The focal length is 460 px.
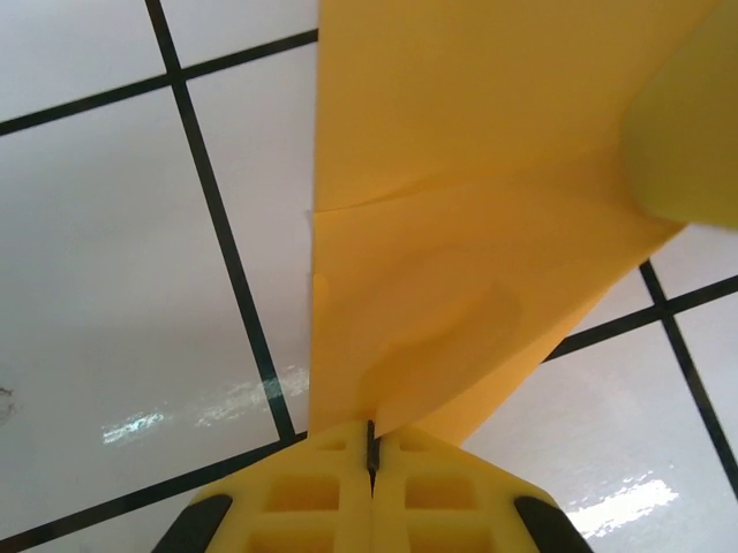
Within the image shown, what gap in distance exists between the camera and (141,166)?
0.117 m

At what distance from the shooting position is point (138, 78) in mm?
120

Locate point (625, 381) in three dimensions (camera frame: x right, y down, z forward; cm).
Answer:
(6.5, 2.6, 11.3)

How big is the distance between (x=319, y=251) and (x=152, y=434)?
0.196ft

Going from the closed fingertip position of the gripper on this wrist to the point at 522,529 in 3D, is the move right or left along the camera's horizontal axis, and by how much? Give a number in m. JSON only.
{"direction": "right", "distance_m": 0.018}

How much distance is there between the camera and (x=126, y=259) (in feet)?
0.374

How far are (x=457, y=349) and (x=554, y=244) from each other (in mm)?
37

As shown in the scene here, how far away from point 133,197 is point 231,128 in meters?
0.031

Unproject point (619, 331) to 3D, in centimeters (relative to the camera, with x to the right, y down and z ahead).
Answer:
(6.4, 1.3, 11.5)

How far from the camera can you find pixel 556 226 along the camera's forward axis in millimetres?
117

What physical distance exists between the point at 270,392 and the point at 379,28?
101mm

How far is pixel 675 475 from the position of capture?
0.111 m

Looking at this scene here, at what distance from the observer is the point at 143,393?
11.0 cm

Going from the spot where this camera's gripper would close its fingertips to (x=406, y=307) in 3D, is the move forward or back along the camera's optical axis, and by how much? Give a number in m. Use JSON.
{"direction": "forward", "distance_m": 0.020}

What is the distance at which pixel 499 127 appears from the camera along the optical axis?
121mm

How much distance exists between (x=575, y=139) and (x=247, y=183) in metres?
0.088

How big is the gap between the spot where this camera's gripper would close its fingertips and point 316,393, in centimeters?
2.3

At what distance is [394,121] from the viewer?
12.1 cm

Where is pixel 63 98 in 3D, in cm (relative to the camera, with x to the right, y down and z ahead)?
(-8.0, -4.8, 11.9)

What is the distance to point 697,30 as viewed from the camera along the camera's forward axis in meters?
0.126

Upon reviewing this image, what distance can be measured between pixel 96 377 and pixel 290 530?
77mm

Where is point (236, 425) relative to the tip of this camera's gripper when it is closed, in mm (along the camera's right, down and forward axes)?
(-33, 1, 16)
